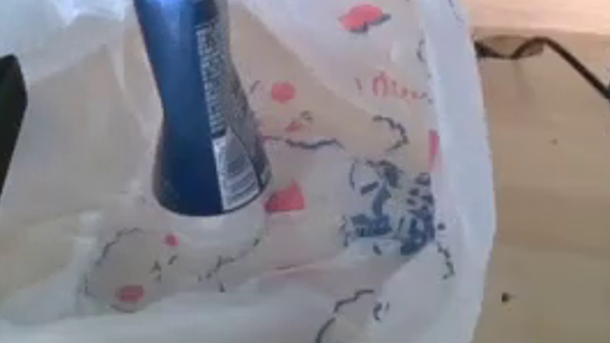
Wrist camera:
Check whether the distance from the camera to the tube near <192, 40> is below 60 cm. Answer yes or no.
Yes.
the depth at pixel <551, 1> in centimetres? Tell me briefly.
Depth: 56.4 cm.
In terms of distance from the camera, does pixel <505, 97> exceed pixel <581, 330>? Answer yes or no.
Yes.
